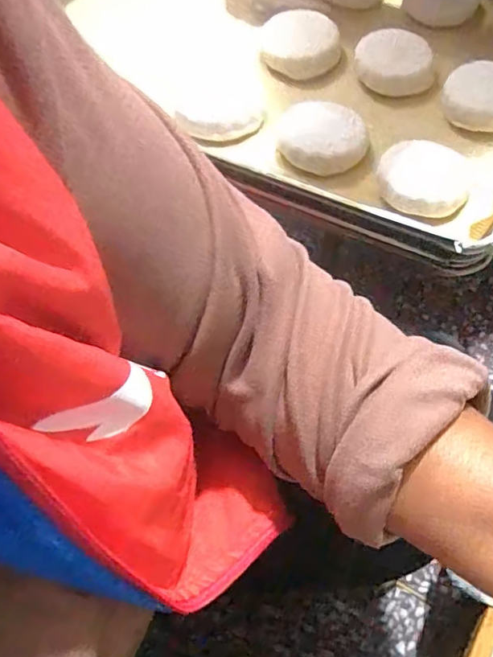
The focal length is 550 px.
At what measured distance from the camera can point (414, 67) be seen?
535 millimetres

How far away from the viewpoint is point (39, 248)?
0.17 metres

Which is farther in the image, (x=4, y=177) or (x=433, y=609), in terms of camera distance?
(x=433, y=609)

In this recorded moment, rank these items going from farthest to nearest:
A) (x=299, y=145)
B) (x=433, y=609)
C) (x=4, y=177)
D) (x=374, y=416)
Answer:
(x=433, y=609) → (x=299, y=145) → (x=374, y=416) → (x=4, y=177)

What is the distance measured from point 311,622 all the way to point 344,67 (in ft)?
2.03

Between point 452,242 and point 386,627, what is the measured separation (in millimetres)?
451

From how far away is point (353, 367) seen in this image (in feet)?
0.82

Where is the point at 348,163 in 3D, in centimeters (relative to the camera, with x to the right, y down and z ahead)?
(9.9, -15.1, 50.3)

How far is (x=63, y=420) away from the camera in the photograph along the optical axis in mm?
196

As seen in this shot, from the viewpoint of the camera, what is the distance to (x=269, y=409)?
10.37 inches

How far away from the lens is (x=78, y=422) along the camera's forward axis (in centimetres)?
20.0

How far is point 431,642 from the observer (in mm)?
583

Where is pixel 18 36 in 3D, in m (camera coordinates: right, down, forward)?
(-0.058, -0.078, 0.165)

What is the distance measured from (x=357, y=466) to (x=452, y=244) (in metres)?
0.26

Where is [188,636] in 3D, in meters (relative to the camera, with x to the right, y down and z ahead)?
(-0.058, 0.355, 0.645)

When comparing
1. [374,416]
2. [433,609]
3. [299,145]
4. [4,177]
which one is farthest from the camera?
[433,609]

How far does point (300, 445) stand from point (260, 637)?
0.48m

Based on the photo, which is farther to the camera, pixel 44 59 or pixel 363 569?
pixel 363 569

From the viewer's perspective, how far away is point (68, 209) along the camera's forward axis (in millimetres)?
175

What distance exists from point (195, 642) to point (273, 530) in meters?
0.43

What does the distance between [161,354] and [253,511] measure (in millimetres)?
111

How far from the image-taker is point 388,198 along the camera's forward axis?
46.9 cm
